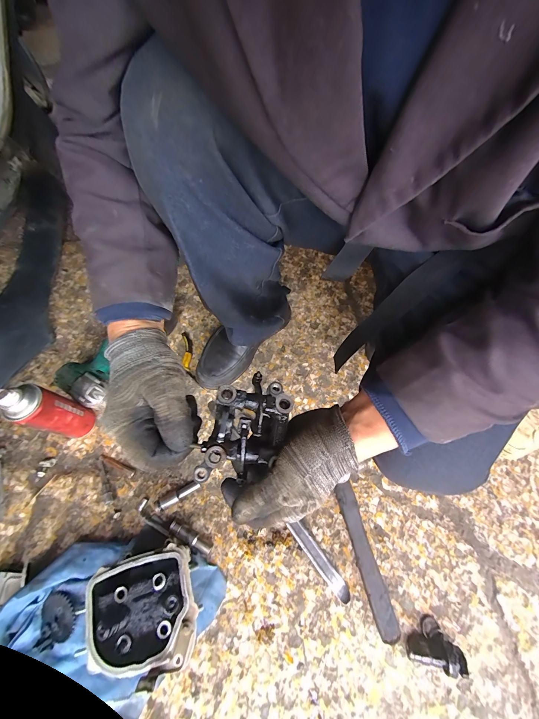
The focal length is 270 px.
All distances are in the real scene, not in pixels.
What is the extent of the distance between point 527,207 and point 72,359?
737 millimetres

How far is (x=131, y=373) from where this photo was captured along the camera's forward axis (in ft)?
0.717

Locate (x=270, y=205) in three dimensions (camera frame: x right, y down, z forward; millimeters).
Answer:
(1, -139, 246)

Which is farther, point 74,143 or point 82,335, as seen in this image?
point 82,335

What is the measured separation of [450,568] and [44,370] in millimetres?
851

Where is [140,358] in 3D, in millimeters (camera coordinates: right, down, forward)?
(-107, 0, 226)

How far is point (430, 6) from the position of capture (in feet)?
0.391

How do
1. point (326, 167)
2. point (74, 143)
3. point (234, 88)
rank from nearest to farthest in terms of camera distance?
point (234, 88) < point (326, 167) < point (74, 143)

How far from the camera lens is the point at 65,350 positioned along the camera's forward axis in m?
0.610

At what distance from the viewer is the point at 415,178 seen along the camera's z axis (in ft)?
0.525

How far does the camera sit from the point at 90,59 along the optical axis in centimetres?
18.8

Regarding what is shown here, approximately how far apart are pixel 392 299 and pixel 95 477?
1.864 ft

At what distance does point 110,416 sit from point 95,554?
0.364 meters

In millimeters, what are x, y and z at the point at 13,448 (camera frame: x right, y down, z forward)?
(-484, 169, 515)

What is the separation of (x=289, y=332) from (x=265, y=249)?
34.3cm

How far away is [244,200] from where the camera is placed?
233 mm

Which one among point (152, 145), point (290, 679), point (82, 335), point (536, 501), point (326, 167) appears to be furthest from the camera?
point (82, 335)

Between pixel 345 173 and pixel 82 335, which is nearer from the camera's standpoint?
pixel 345 173

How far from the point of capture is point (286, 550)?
0.446 meters

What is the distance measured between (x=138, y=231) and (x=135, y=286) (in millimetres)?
54

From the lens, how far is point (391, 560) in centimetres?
44.3

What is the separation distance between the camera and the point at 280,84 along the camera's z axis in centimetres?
13.7

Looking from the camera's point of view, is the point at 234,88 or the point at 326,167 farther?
the point at 326,167
